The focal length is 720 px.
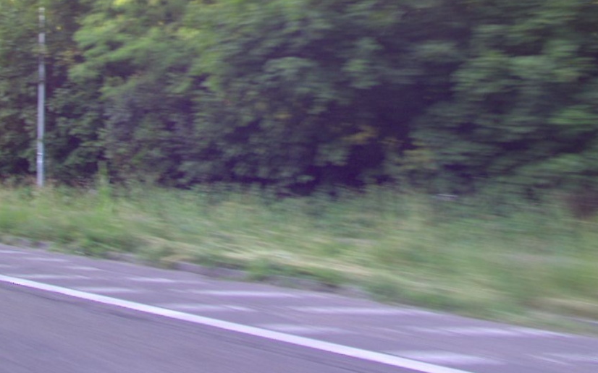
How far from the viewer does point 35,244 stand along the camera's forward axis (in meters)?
13.3

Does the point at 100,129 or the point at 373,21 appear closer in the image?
the point at 373,21

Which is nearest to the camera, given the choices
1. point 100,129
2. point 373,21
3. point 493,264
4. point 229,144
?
point 493,264

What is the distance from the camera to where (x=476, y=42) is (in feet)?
43.9

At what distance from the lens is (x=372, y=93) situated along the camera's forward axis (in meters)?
14.4

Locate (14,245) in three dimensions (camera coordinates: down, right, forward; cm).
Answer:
(109, -539, 1334)

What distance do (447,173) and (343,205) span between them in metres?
2.26

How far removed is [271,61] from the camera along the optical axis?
13.8 meters

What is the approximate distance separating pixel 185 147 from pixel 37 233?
590cm

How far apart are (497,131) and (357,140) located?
3318mm

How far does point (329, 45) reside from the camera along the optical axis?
1387cm

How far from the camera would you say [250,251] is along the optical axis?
11.0 m

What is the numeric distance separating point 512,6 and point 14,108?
54.0 ft

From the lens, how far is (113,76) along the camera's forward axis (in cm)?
2280

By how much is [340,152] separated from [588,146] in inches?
181

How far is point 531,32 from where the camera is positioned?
41.5 ft

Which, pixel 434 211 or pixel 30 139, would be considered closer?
pixel 434 211

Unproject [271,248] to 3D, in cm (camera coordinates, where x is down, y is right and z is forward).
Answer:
(91, -43, 1108)

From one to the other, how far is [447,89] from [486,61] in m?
1.37

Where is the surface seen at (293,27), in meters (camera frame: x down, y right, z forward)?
(-2.98, -0.12, 13.75)

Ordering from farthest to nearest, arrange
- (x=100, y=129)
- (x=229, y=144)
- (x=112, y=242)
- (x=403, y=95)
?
(x=100, y=129)
(x=229, y=144)
(x=403, y=95)
(x=112, y=242)

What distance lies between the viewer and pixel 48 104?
74.0 ft

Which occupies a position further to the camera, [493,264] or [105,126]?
[105,126]
